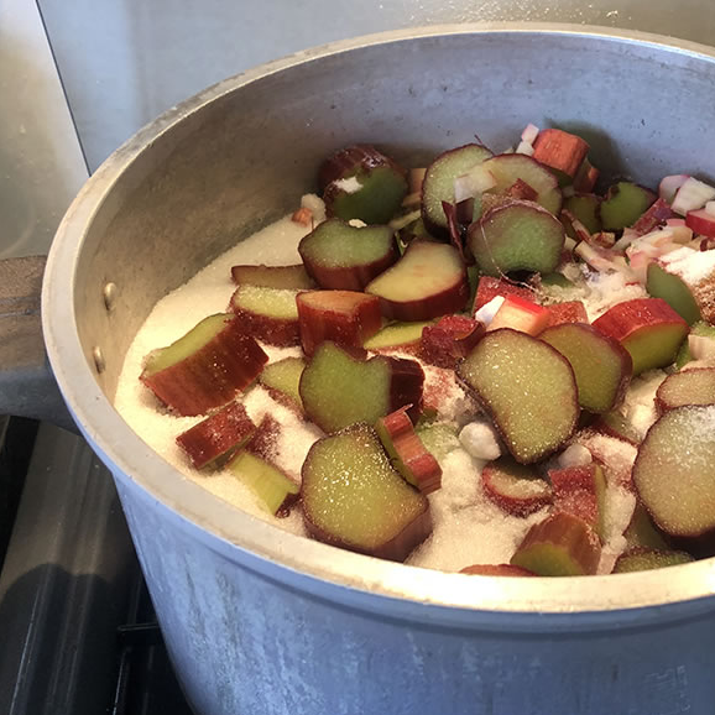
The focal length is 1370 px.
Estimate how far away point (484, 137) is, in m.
0.584
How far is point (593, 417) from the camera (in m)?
0.472
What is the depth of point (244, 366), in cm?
48.5
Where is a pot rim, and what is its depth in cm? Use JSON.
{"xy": [523, 590], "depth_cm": 33.6}
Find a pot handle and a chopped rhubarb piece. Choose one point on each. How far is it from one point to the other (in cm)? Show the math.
Pot handle: at (5, 348), depth ≈ 42.3 cm
Chopped rhubarb piece: at (693, 480), depth ≈ 42.5 cm
Gap in the image plane ≈ 21.6 cm
Depth gap = 42.5 - 42.3 = 0.2 cm
Total distance = √(gap in the image plane² + depth gap²) = √(21.6² + 0.2²) = 21.6 cm
